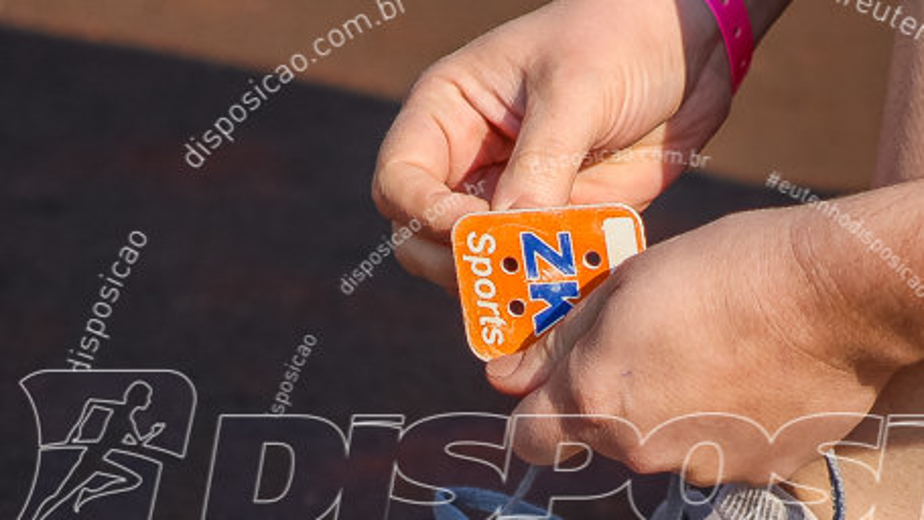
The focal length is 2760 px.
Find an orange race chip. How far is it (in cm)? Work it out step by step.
Pixel: (535, 269)
Endpoints: (462, 309), (634, 212)
Size in pixels = sqrt((634 - 462)^2 + (309 - 212)^2) = 197 px
Physical size ≈ 6.0 cm
Distance from the camera = focal length * physical size / size in pixels = 2760 * 6.0 / 197 = 84.1 cm
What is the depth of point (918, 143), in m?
0.831
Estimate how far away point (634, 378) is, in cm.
78.2
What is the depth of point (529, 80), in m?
0.859
